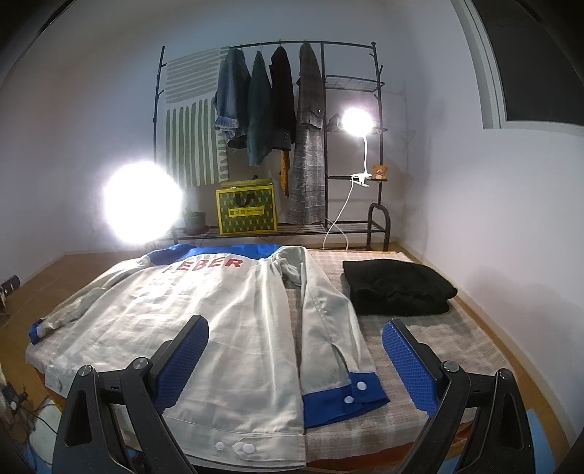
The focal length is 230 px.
[request] Between the point at (224,353) and the point at (241,123), how much farther out is the latter, in inches?
[reply] It's 22.8 inches deeper.
[request] Between the point at (378,163) and the point at (224,353), what's the distance, in inches?
[reply] About 58.3 inches.
[request] How far are the point at (362,351) and the point at (187,145) from each other, in inches?
[reply] Best guess: 53.6 inches.
[request] Need depth of the point at (259,95) from the camera. (Unit: inches)
[reply] The point at (259,95) sits about 35.2 inches away.
[request] The point at (187,145) vs the point at (362,351), which is nearer the lens?
[reply] Closer: the point at (362,351)
